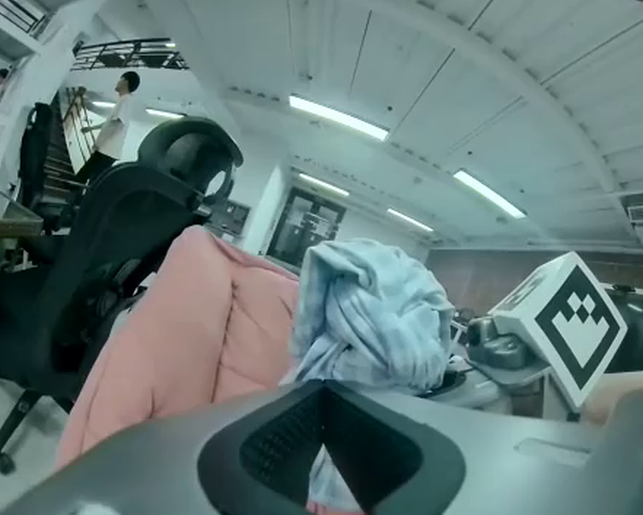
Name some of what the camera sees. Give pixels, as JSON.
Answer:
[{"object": "cloth", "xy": [365, 314]}]

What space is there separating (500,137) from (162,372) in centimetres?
331.0

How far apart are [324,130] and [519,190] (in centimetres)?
313.3

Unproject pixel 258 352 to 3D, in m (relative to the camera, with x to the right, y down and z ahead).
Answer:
(-0.116, 0.173, 0.373)

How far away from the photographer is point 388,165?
3720mm

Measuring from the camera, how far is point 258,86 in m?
2.927

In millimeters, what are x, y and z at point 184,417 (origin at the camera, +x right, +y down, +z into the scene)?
(-49, 57, 59)

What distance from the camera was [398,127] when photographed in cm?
280.0

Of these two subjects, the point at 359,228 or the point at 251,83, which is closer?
the point at 251,83

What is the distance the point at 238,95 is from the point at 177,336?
4202 millimetres

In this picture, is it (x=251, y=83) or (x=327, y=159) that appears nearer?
(x=251, y=83)

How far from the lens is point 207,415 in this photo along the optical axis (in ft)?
0.209

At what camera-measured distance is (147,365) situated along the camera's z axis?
0.215m

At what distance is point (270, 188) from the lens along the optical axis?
14.658 feet

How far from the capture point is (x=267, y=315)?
401 mm

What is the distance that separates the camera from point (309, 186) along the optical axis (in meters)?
5.060

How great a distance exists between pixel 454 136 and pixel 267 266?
3.131 metres

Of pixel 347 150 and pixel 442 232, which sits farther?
pixel 442 232
